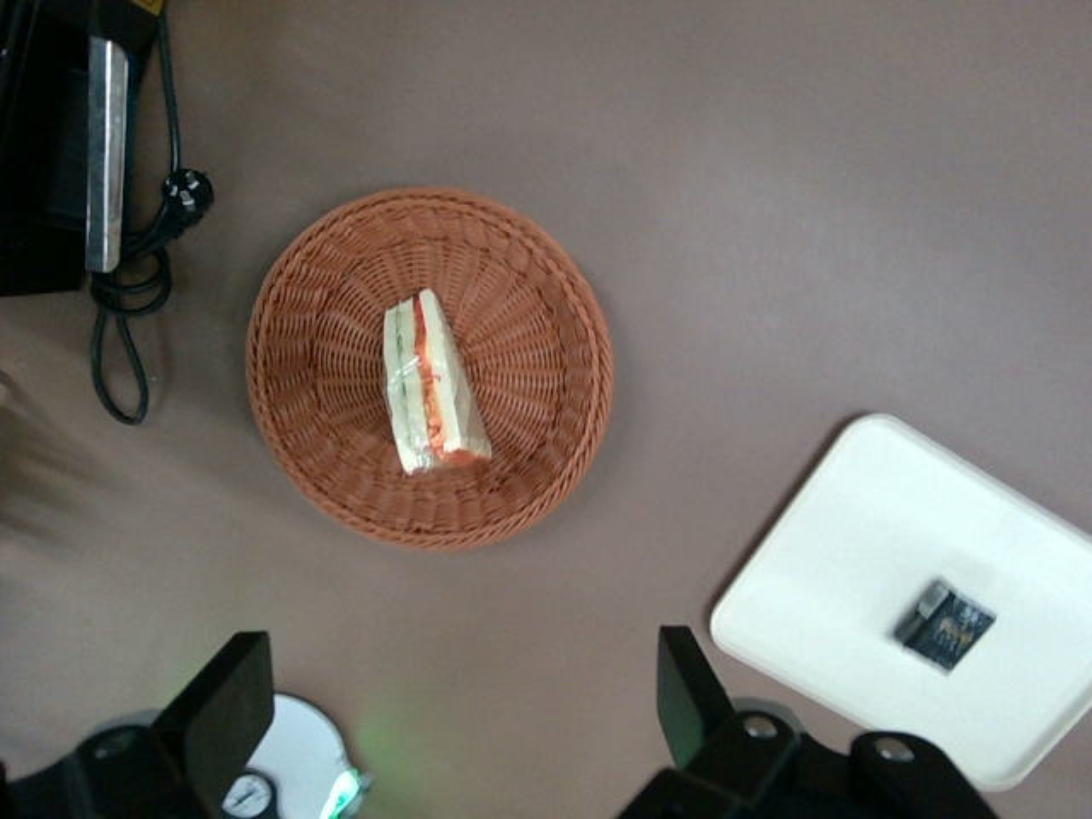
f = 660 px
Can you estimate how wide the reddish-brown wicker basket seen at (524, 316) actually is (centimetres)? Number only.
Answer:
28.8
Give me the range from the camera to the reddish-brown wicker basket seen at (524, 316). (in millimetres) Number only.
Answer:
551
